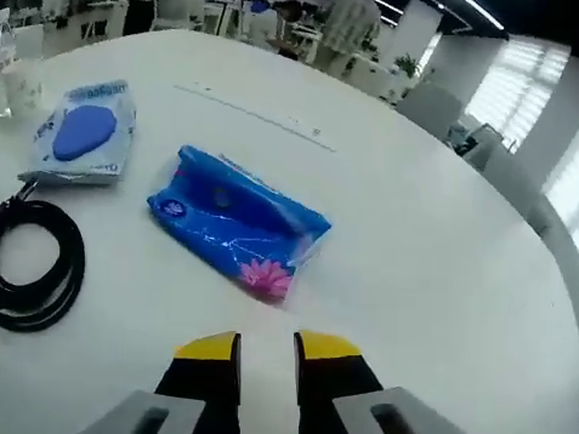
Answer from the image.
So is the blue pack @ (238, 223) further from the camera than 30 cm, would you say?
nope
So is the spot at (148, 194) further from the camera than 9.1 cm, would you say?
yep
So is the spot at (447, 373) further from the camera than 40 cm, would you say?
nope
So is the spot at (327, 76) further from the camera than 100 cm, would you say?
nope
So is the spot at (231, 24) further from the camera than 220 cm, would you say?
yep
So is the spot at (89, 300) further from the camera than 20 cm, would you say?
nope
